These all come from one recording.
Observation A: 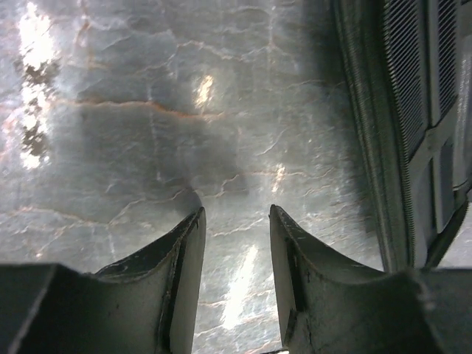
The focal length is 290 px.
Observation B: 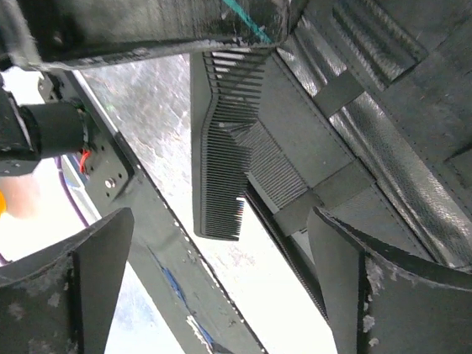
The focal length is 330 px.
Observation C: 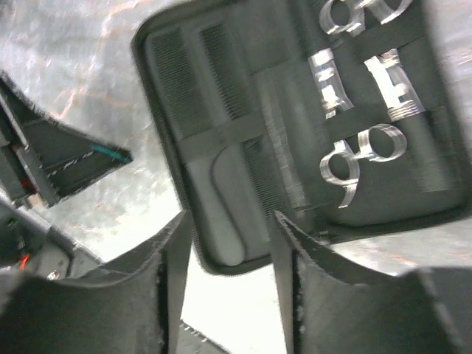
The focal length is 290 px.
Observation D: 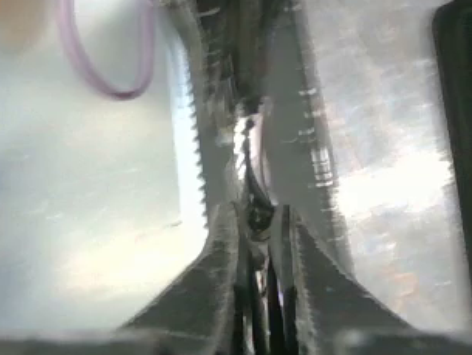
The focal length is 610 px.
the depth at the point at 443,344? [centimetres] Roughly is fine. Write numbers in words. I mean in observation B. Six centimetres
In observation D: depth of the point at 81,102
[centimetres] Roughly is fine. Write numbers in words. Sixty-two centimetres
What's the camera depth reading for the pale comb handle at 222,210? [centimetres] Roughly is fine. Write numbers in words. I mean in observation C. Twenty-seven centimetres
